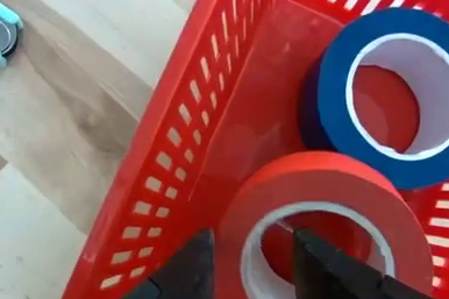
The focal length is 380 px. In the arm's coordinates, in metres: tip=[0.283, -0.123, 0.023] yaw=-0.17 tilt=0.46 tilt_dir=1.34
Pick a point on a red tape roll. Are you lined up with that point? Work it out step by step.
Red tape roll: pixel (326, 185)
Where the gripper would land: (262, 250)
Gap right in the picture: about 0.017 m
Gap up in the picture: about 0.019 m
Picture right, in the arm's axes = (cos(yaw), sin(yaw)) = (cos(-0.17), sin(-0.17)) = (0.986, -0.169)
Picture up, in the arm's axes = (-sin(yaw), cos(yaw)) = (0.169, 0.986)
Move = gap right * picture right + gap up * picture up = 0.017 * (0.986, -0.169) + 0.019 * (0.169, 0.986) = (0.020, 0.016) m
New position = tip + move = (0.283, -0.123) + (0.020, 0.016) = (0.303, -0.107) m
Distance to move = sqrt(0.020^2 + 0.016^2) = 0.026 m
Lined up (within 0.02 m)? 0.026 >= 0.02, so no
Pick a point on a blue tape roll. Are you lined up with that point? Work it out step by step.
Blue tape roll: pixel (401, 93)
Where the gripper would land: (262, 250)
Gap right in the picture: about 0.059 m
Gap up in the picture: about 0.059 m
Picture right, in the arm's axes = (cos(yaw), sin(yaw)) = (cos(-0.17), sin(-0.17)) = (0.986, -0.169)
Picture up, in the arm's axes = (-sin(yaw), cos(yaw)) = (0.169, 0.986)
Move = gap right * picture right + gap up * picture up = 0.059 * (0.986, -0.169) + 0.059 * (0.169, 0.986) = (0.068, 0.048) m
New position = tip + move = (0.283, -0.123) + (0.068, 0.048) = (0.351, -0.075) m
Distance to move = sqrt(0.068^2 + 0.048^2) = 0.083 m
Lined up (within 0.02 m)? 0.083 >= 0.02, so no
